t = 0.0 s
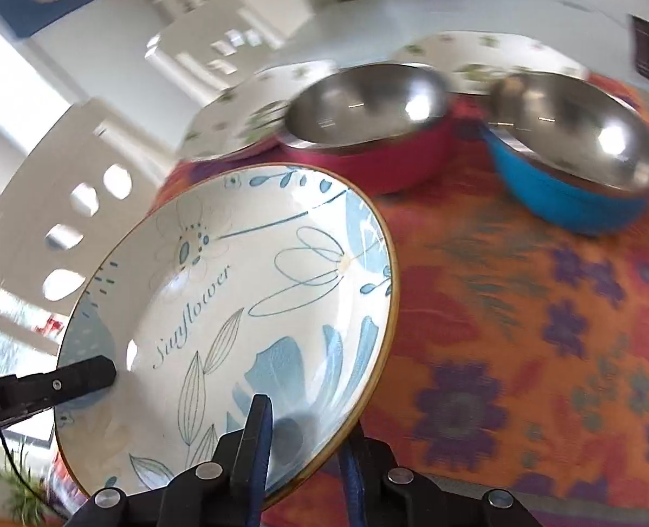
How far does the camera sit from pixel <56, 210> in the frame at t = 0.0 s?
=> approx. 340 millimetres
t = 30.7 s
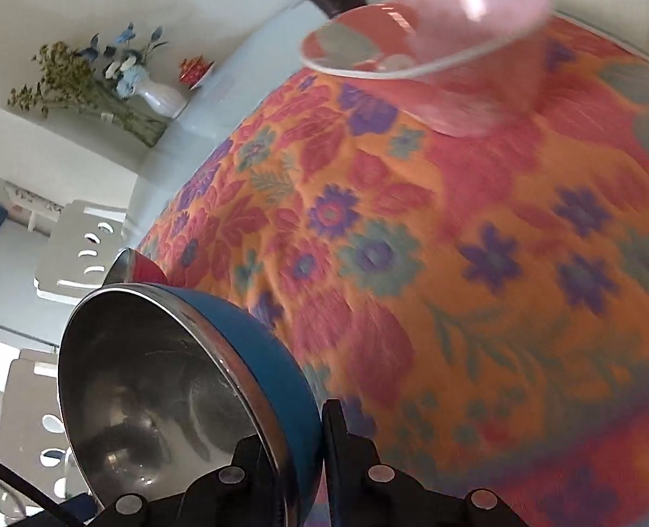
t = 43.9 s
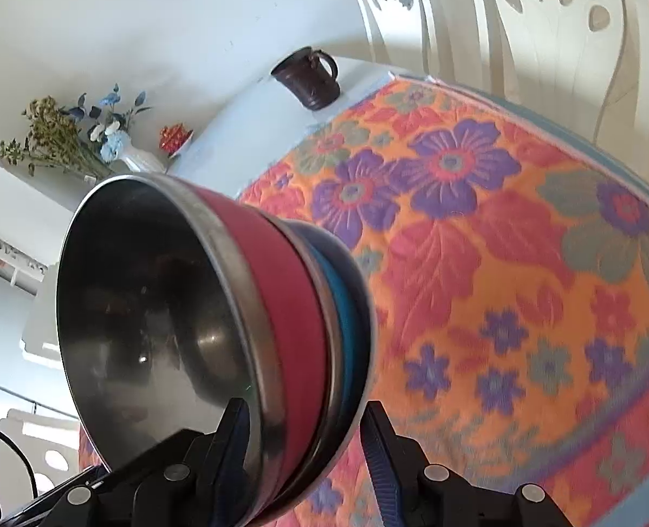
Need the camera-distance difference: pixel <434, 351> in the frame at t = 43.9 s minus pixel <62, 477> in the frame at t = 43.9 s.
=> approx. -203 millimetres
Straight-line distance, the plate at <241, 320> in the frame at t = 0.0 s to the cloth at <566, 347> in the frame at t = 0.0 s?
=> approx. 179 millimetres
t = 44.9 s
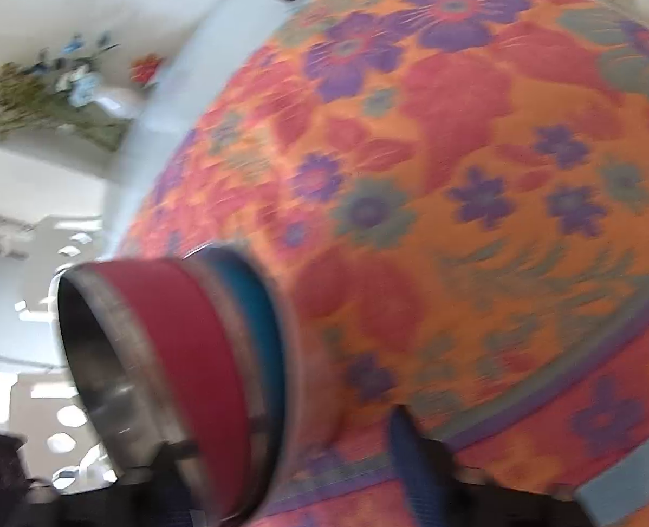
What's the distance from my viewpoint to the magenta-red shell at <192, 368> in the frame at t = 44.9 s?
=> approx. 87 millimetres
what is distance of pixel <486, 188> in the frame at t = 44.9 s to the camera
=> approx. 134 millimetres
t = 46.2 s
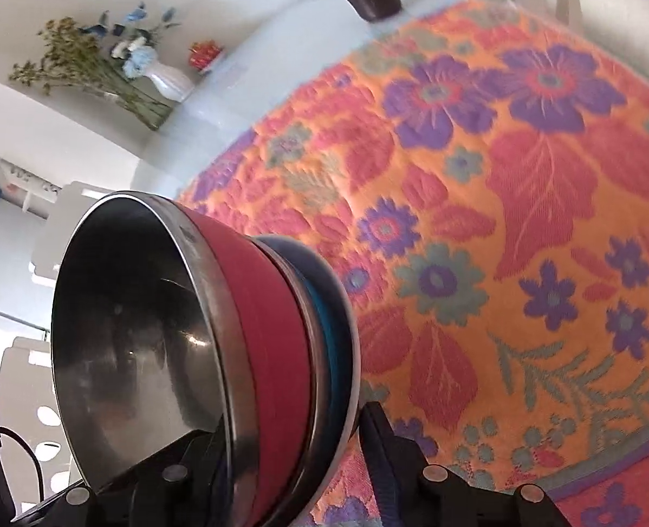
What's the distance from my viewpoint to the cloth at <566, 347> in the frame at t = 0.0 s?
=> approx. 141 millimetres
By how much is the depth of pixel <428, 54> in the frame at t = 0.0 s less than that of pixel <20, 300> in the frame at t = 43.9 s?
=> 585 millimetres
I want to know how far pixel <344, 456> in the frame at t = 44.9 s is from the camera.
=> approx. 136 millimetres
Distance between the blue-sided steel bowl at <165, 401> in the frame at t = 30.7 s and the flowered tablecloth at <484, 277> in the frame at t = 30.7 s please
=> approx. 144 millimetres
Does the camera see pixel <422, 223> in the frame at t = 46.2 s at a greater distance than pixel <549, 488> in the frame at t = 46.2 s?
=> yes
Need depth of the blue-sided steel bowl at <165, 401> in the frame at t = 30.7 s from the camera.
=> approx. 125 millimetres
